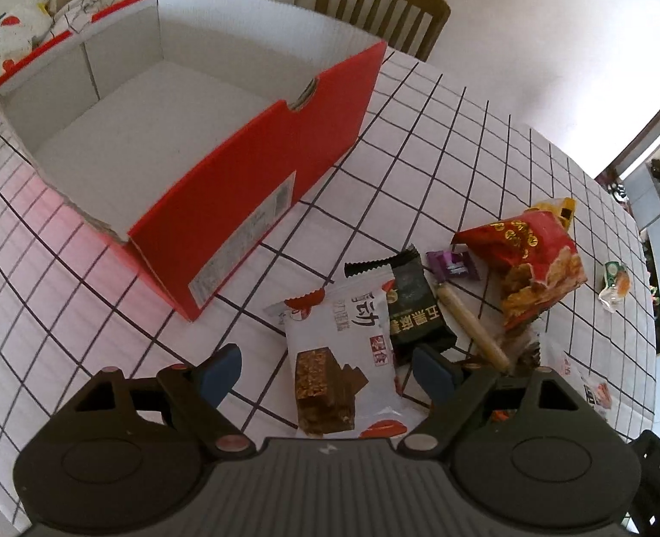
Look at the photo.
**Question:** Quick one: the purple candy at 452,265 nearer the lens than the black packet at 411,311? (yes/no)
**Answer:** No

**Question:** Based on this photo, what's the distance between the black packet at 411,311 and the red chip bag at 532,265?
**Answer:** Around 9.3 cm.

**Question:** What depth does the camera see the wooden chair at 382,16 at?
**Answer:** Somewhere near 75.6 cm.

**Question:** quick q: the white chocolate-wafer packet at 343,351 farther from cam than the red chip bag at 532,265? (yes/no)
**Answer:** No

